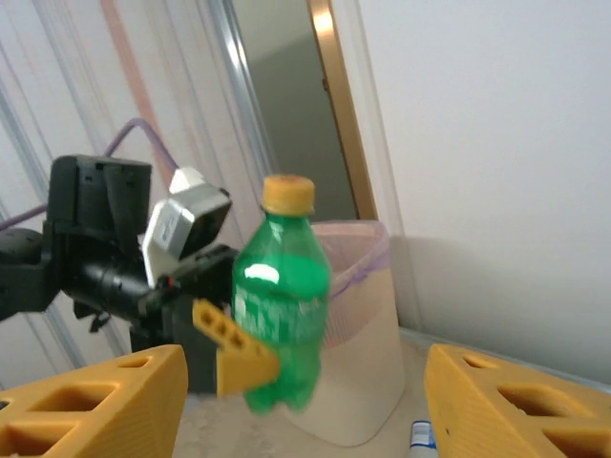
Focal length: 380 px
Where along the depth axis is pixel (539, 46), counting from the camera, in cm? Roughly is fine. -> 53 centimetres.
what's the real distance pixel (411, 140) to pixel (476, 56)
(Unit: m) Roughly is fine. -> 0.19 metres.
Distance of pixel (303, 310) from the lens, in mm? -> 225 millimetres.
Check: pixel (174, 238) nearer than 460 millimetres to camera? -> Yes.
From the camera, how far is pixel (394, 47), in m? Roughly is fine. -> 0.69 metres.
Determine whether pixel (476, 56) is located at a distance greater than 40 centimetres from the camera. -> Yes.
